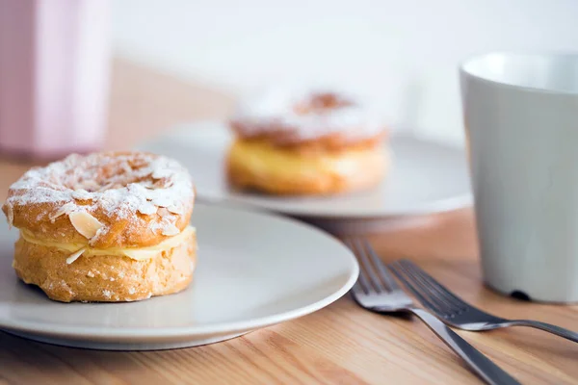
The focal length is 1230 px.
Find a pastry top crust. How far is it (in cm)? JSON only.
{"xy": [307, 119], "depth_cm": 66.4}
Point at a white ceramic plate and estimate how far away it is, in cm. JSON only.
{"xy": [389, 199], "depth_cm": 65.4}
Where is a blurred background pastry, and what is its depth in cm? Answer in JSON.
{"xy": [305, 143], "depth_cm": 65.8}
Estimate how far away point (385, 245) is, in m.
0.593
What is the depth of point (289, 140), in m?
0.656
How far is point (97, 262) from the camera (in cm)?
48.7
